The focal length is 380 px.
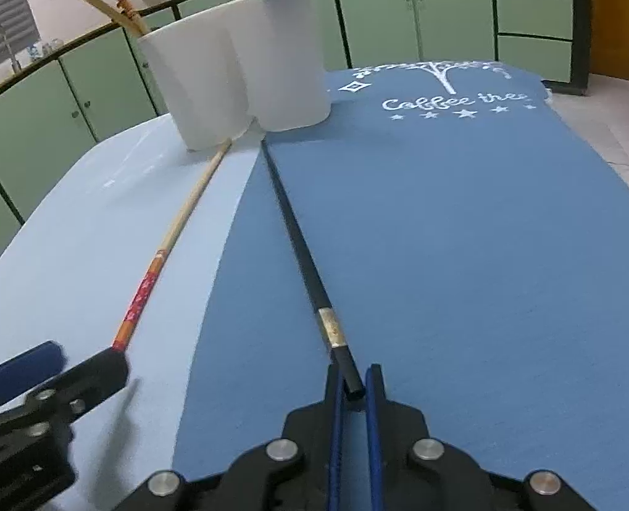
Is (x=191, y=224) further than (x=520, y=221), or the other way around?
(x=191, y=224)

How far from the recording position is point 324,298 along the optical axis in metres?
0.157

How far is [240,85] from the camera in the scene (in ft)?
0.983

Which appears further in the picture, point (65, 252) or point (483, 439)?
point (65, 252)

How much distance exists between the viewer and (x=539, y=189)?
186 mm

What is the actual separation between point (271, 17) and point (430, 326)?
0.806ft

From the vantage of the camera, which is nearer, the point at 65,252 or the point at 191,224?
the point at 191,224

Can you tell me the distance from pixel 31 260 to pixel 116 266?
14.9 centimetres

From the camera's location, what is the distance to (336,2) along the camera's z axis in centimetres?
153.4

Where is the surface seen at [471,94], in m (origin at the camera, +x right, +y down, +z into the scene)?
(0.137, -0.148, 0.298)

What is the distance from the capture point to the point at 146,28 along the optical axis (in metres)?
0.252

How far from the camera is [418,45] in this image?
1566 mm

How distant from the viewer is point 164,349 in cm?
16.4

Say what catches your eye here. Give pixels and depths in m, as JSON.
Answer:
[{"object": "darker blue mat", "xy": [475, 250], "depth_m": 0.163}, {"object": "black chopstick", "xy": [300, 245], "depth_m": 0.188}]

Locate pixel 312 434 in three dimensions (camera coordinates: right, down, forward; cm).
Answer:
(-0.1, 4.3, 8.4)

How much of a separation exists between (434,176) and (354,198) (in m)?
0.050

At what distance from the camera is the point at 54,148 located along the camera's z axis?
1.240 meters

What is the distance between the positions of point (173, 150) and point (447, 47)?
1.648 metres
